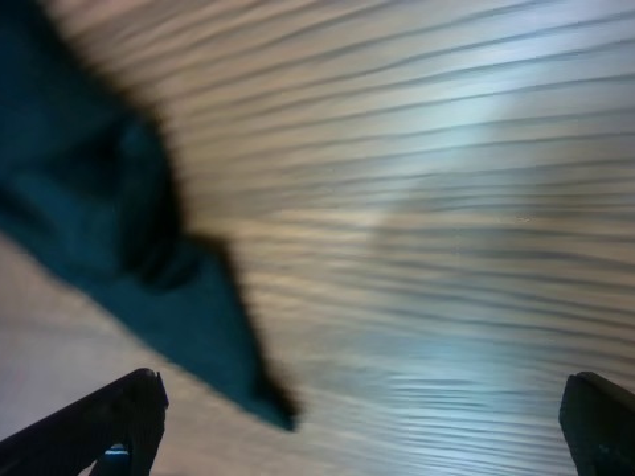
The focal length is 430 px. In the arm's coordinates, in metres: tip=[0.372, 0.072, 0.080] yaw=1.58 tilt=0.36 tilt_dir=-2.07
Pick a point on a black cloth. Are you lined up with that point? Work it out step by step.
Black cloth: pixel (56, 164)
Where the gripper would land: (432, 269)
Error right in the picture ≈ -0.192 m
Error up in the picture ≈ 0.038 m
Picture right, in the arm's axes = (cos(yaw), sin(yaw)) = (cos(1.58), sin(1.58)) = (-0.009, 1.000)
Picture up, in the arm's axes = (-sin(yaw), cos(yaw)) = (-1.000, -0.009)
Move = error right · picture right + error up · picture up = -0.192 · (-0.009, 1.000) + 0.038 · (-1.000, -0.009) = (-0.036, -0.192) m
Goal = tip + move = (0.372, 0.072) + (-0.036, -0.192) = (0.336, -0.120) m
Length of the move = √((-0.036)² + (-0.192)²) = 0.195 m
Lined up (within 0.02 m)? 0.195 ≥ 0.02, so no
